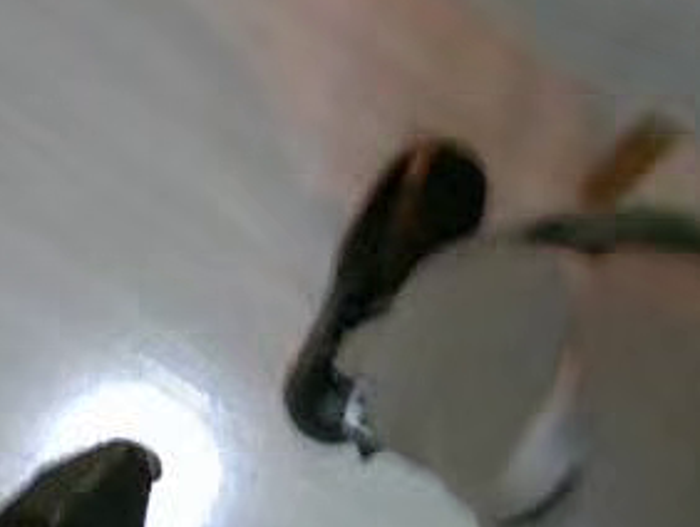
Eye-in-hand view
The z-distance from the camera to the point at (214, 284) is 0.617 meters.
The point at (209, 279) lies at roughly 0.616 meters from the camera.
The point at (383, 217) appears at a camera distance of 0.607 meters.
